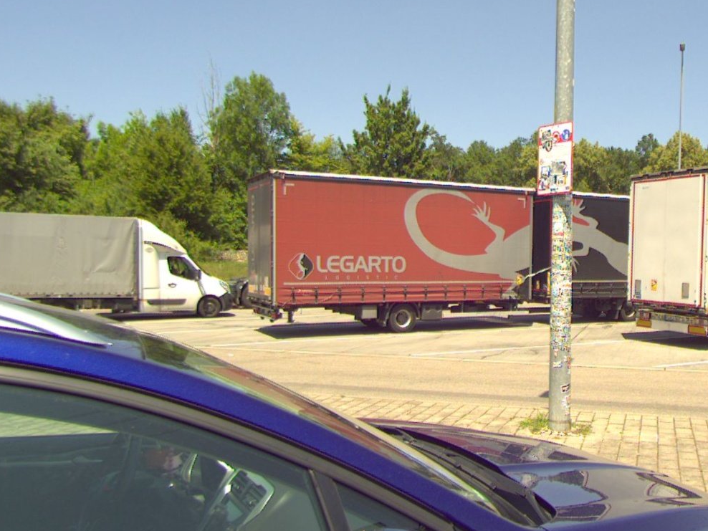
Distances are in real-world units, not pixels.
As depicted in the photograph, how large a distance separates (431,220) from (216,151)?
2648 centimetres

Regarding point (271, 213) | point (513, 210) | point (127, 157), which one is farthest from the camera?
point (127, 157)

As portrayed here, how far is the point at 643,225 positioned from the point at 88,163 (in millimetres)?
38161

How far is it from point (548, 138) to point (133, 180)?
35.7 metres

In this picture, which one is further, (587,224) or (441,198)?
(587,224)

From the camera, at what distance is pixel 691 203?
1503 cm

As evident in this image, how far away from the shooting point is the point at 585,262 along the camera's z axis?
21.3m

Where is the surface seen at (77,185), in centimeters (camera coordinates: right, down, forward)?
(-1455, -408, 4107)

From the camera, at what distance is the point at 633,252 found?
16781 mm

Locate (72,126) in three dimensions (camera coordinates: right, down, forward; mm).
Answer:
(-17526, -8459, 48835)

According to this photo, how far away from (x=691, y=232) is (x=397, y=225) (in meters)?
7.55

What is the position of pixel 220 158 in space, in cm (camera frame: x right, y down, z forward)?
(-759, -596, 4347)

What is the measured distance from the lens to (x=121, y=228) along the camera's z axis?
23.5 metres

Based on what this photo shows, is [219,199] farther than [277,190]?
Yes

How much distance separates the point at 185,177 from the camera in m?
39.2

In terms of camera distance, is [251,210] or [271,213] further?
[251,210]

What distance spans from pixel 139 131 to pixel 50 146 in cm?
476

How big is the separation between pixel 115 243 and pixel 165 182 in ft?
52.1

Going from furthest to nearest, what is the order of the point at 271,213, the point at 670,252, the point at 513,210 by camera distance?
1. the point at 513,210
2. the point at 271,213
3. the point at 670,252

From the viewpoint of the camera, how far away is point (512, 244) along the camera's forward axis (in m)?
20.5

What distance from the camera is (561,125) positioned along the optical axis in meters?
6.30

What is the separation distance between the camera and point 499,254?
797 inches

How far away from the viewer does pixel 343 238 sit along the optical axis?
18542mm
